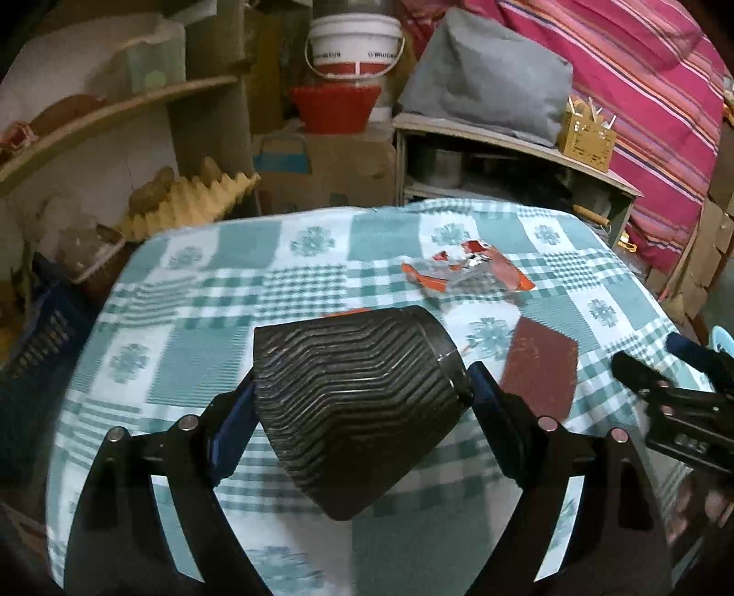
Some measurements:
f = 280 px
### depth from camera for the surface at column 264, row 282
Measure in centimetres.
26 centimetres

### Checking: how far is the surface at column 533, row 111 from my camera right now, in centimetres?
55 centimetres

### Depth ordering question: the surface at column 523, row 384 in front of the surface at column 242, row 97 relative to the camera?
yes

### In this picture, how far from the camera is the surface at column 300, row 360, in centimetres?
10 centimetres

